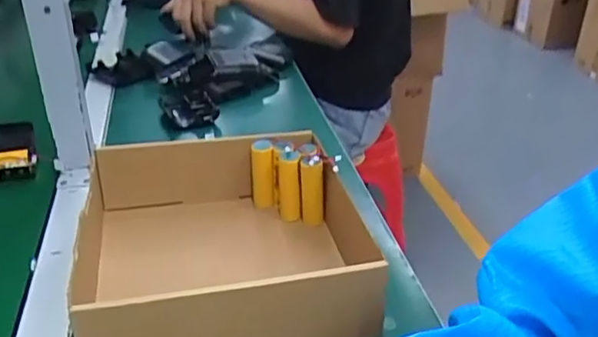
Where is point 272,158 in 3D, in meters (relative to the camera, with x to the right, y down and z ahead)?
(-0.027, -0.010, 0.610)

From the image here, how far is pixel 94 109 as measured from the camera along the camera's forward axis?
0.982 m

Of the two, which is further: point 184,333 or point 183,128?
point 183,128

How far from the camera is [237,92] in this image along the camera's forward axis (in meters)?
0.899

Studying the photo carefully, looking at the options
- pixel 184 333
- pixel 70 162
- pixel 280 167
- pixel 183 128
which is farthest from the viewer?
pixel 183 128

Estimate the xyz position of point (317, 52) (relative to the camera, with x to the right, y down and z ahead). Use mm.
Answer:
(36, -218, 1131)

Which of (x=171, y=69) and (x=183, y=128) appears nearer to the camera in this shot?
(x=183, y=128)

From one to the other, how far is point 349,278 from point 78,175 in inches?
15.68

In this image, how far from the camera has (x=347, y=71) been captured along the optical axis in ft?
3.856

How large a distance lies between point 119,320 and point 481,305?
23.7cm

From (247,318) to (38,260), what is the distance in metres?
0.246

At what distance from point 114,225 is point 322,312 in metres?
0.291

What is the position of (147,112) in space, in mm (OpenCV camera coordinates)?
(-223, -82, 886)

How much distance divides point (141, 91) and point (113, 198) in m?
0.340

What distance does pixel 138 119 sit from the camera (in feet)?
2.885

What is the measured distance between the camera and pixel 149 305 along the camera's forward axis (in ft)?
1.318

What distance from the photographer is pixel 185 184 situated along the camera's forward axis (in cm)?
62.1

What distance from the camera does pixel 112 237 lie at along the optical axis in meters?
0.637

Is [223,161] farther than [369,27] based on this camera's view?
No

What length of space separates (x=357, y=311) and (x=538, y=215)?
0.145 metres

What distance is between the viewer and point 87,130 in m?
0.687

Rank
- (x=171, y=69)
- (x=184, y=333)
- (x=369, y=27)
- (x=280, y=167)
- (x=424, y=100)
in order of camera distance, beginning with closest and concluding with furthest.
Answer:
(x=184, y=333)
(x=280, y=167)
(x=171, y=69)
(x=369, y=27)
(x=424, y=100)

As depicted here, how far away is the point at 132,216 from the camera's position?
631 mm
